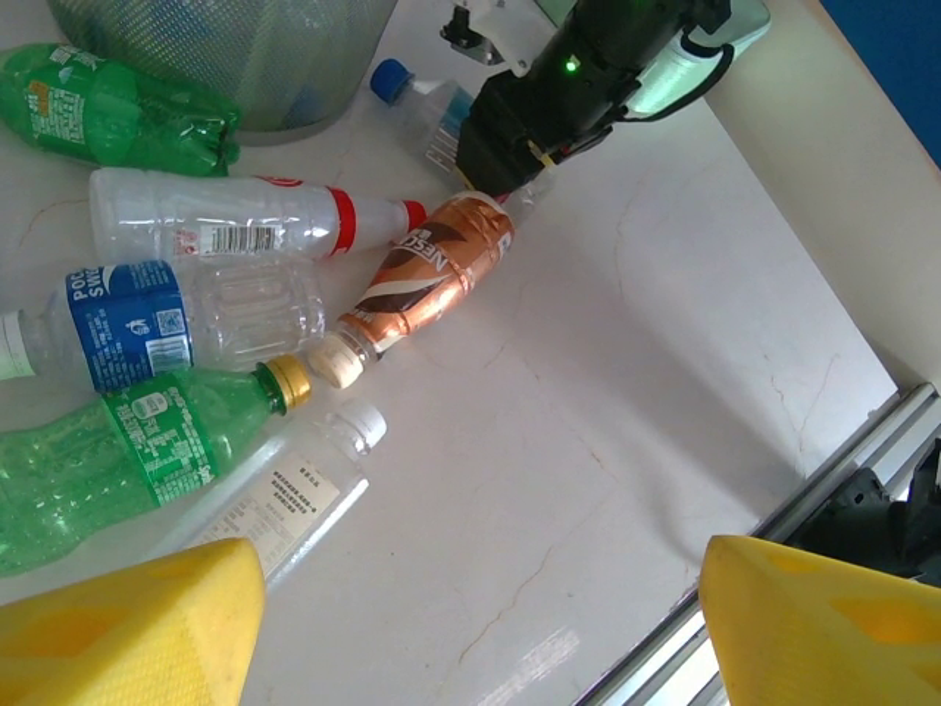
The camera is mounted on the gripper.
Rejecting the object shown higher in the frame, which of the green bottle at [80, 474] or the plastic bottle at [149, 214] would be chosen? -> the green bottle
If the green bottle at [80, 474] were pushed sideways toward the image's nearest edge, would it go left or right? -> left
